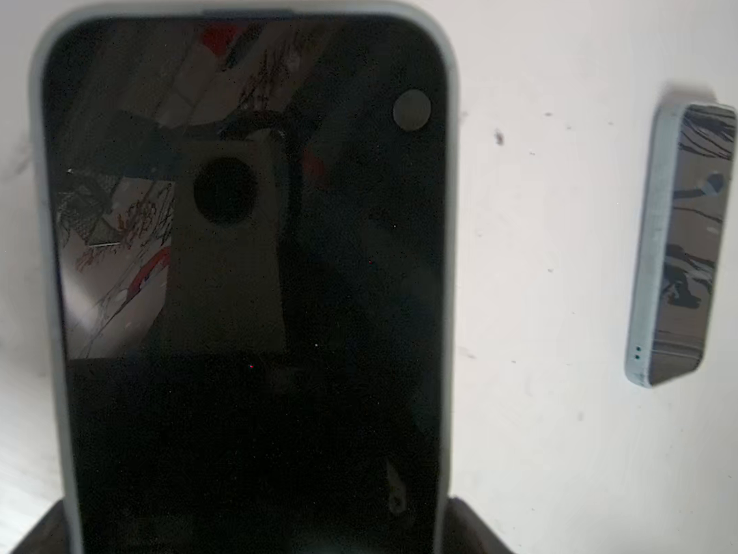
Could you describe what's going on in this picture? A large phone-like object with a glossy black face and a pale grey rim fills much of the left side, with reflections showing in its face. A smaller slim object with a pale blue-grey side and a shiny, reflective face is on the right. Both are seen against a whitish surface with a few dark specks, and dark parts show at the bottom edge on either side of the large object.
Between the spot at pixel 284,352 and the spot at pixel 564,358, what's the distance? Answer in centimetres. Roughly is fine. 22 centimeters.
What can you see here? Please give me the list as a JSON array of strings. ["large phone-like object with a glossy black face and pale grey rim", "smaller slim object with a shiny face and pale blue-grey side", "whitish surface with dark specks", "dark parts at the bottom edge"]
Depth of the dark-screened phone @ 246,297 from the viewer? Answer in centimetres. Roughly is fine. 8 centimeters.
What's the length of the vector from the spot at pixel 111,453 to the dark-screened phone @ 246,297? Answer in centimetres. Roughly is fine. 4 centimeters.
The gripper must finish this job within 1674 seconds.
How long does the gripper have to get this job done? 1674 seconds
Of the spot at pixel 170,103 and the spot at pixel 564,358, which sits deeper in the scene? The spot at pixel 564,358.
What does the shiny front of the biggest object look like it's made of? Glass or glossy plastic
